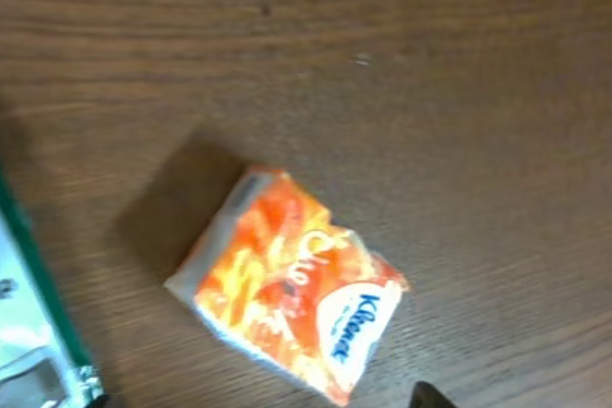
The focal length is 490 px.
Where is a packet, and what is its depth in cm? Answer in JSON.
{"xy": [282, 279], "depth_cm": 15.4}
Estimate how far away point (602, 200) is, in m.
0.250
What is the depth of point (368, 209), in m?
0.198
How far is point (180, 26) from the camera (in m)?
0.164
